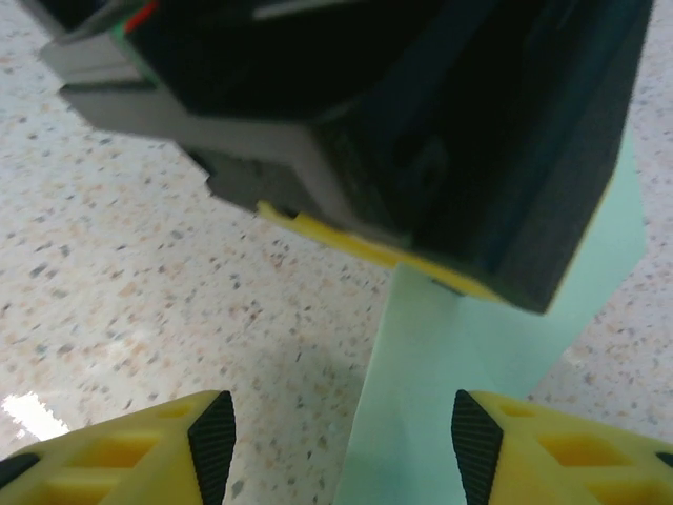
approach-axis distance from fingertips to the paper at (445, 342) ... 6 cm.
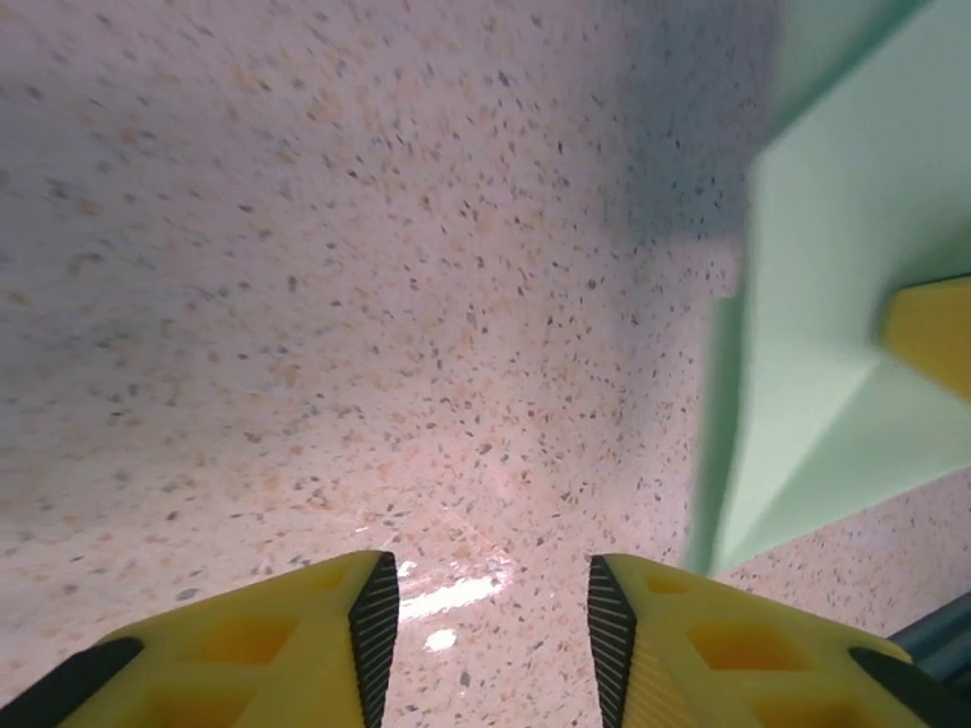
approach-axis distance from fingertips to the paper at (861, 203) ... 8 cm.
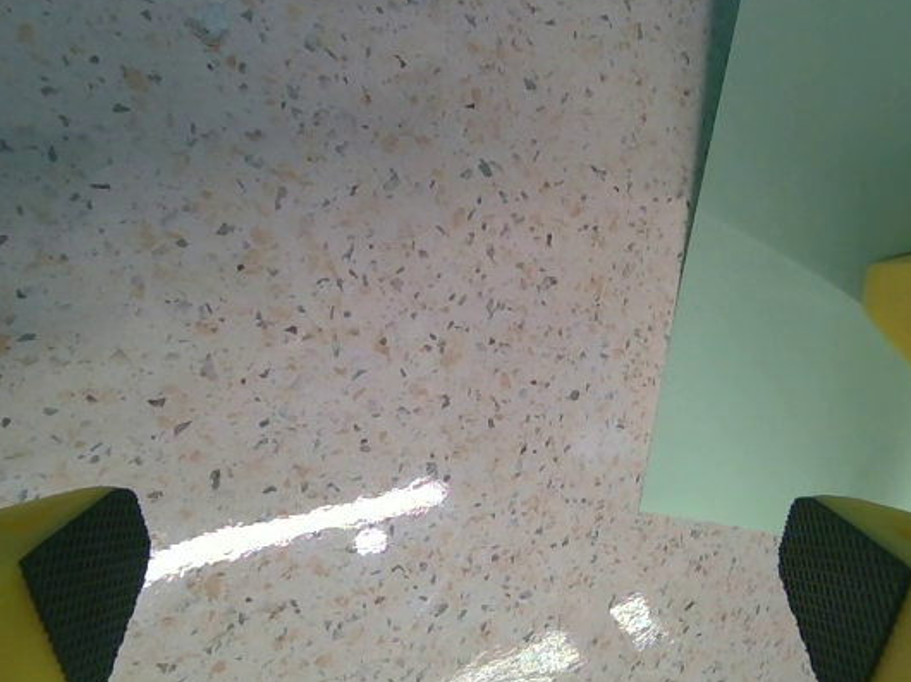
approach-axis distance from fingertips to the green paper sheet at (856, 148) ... 13 cm.
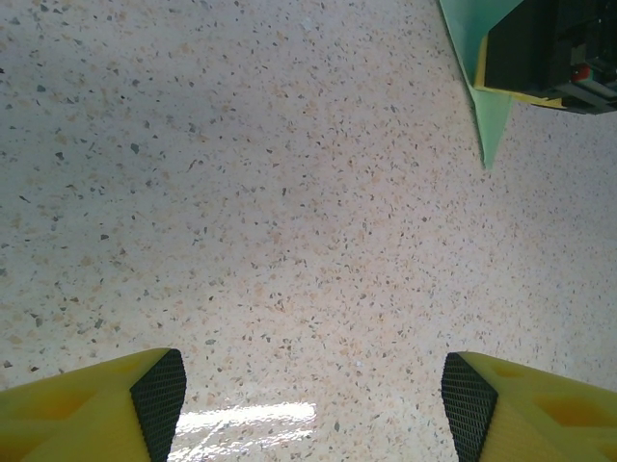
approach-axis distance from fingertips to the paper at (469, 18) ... 25 cm.
